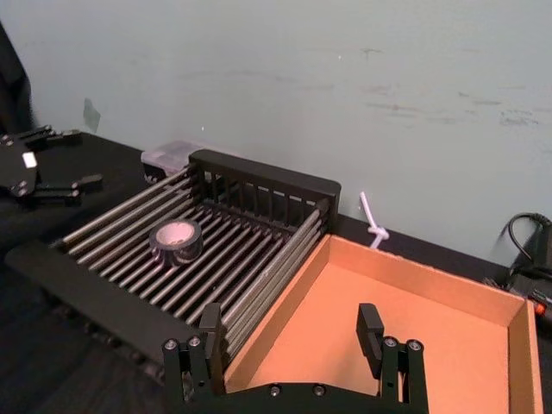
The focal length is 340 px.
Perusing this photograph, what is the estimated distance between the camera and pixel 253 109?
507 mm

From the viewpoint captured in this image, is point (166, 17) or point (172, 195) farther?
point (166, 17)

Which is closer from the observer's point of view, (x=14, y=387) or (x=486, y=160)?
(x=14, y=387)

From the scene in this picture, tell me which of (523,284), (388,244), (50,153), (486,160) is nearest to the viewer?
(523,284)

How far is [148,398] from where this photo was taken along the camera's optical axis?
0.27 m

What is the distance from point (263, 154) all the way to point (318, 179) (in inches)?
6.38

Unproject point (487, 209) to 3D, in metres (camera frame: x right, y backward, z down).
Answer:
(0.243, -0.391, -0.003)

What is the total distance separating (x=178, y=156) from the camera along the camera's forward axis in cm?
55.3

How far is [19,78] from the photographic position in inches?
33.82

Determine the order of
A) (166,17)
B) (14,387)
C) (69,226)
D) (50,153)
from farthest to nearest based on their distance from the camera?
(50,153), (166,17), (69,226), (14,387)

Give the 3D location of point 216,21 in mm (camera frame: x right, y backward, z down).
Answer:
(-86, -473, -267)

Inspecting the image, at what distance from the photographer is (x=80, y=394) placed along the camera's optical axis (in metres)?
0.28

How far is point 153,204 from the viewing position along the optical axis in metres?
0.41

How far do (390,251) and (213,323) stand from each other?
310 millimetres

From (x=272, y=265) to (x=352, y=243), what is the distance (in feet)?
0.41

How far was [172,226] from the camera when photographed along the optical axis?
40.5 centimetres

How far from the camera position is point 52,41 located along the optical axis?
71.9 cm

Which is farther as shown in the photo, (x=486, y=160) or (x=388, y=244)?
(x=388, y=244)

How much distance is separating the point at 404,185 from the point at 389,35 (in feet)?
0.57

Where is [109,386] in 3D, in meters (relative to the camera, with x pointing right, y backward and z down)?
(-0.141, -0.282, 0.147)

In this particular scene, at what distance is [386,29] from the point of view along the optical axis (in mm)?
362

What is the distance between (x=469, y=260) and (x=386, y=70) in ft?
0.81

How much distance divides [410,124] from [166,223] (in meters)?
0.31
